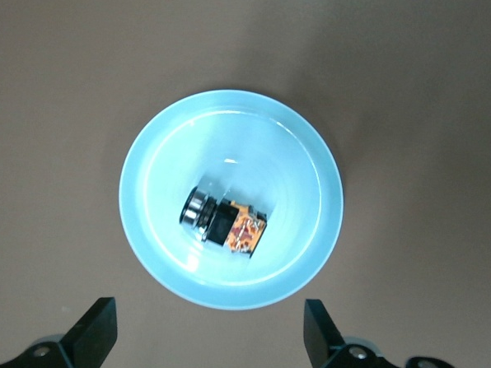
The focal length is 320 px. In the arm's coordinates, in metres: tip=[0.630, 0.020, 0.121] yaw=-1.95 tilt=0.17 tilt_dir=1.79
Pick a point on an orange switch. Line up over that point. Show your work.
Orange switch: pixel (223, 221)
Where the gripper would land: (234, 251)
Offset right in the image ≈ -0.007 m
Offset up in the image ≈ 0.025 m
Image right, in the arm's axes = (cos(yaw), sin(yaw)) = (cos(-1.95), sin(-1.95)) = (-0.370, -0.929)
Image up, in the arm's axes = (-sin(yaw), cos(yaw)) = (0.929, -0.370)
Move = offset right × image right + offset up × image up = -0.007 × (-0.370, -0.929) + 0.025 × (0.929, -0.370) = (0.026, -0.003) m
Target = tip + move = (0.630, 0.020) + (0.026, -0.003) = (0.656, 0.017) m
Distance to move = √(0.026² + (-0.003)²) = 0.026 m
Lined up already (within 0.02 m)? 0.026 ≥ 0.02, so no
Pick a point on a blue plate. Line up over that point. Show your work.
Blue plate: pixel (134, 187)
Where the gripper would land: (234, 251)
Offset right in the image ≈ -0.088 m
Offset up in the image ≈ 0.049 m
Image right, in the arm's axes = (cos(yaw), sin(yaw)) = (cos(-1.95), sin(-1.95)) = (-0.370, -0.929)
Image up, in the arm's axes = (-sin(yaw), cos(yaw)) = (0.929, -0.370)
Move = offset right × image right + offset up × image up = -0.088 × (-0.370, -0.929) + 0.049 × (0.929, -0.370) = (0.078, 0.064) m
Target = tip + move = (0.630, 0.020) + (0.078, 0.064) = (0.708, 0.084) m
Distance to move = √(0.078² + 0.064²) = 0.101 m
Lined up already (within 0.02 m)? 0.101 ≥ 0.02, so no
